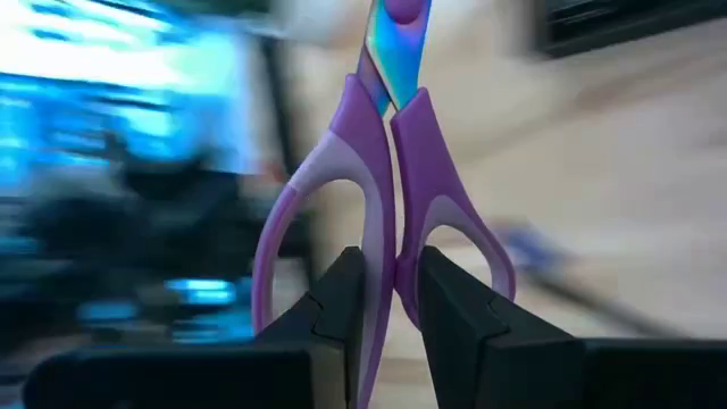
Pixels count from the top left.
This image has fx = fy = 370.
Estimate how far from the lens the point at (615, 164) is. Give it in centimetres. approx. 25.4 centimetres
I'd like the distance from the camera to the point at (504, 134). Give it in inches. approx. 12.3 inches
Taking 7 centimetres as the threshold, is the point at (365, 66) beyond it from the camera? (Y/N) Y
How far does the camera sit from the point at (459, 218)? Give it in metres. approx. 0.102 metres
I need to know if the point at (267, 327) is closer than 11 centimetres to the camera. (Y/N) Y
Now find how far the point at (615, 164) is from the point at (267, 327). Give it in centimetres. approx. 27.6 centimetres
